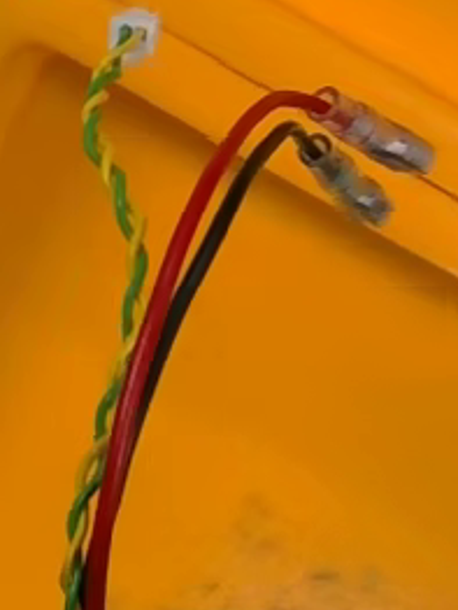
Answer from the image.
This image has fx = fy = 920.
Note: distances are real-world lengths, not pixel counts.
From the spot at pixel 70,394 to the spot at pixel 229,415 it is 5.1 cm.
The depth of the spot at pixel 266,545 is 31.4 cm.
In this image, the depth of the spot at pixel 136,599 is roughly 31.8 cm.
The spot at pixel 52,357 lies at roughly 28.8 cm from the camera.
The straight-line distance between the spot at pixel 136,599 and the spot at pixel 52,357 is 9.3 cm.
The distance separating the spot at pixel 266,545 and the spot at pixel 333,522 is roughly 2.4 cm.
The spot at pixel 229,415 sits 29.8 cm from the camera.
